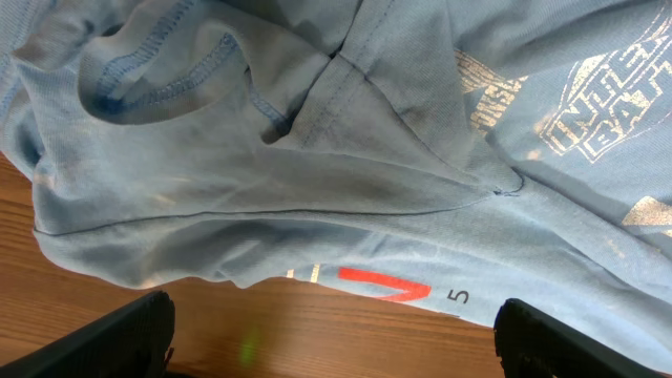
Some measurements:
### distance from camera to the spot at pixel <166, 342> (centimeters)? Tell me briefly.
The spot at pixel <166, 342> lies at roughly 9.2 centimeters from the camera.

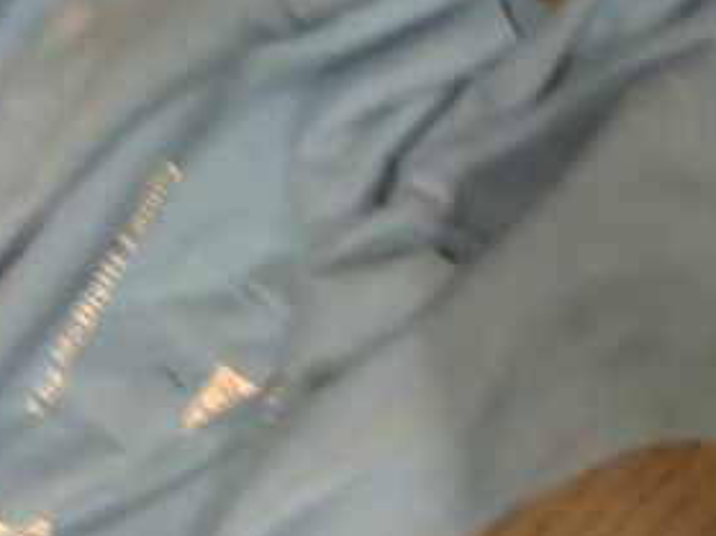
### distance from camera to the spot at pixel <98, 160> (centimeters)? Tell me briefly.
The spot at pixel <98, 160> lies at roughly 27.7 centimeters from the camera.

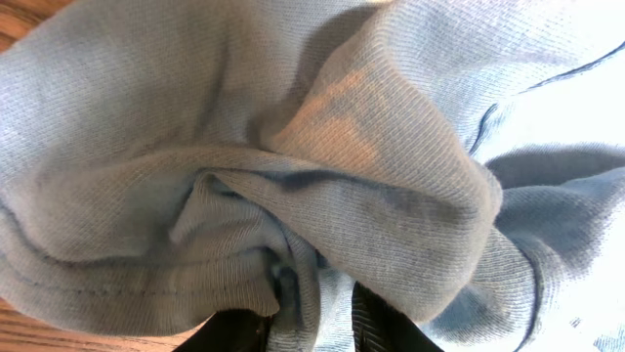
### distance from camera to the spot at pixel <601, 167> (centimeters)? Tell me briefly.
The spot at pixel <601, 167> lies at roughly 10.1 centimeters from the camera.

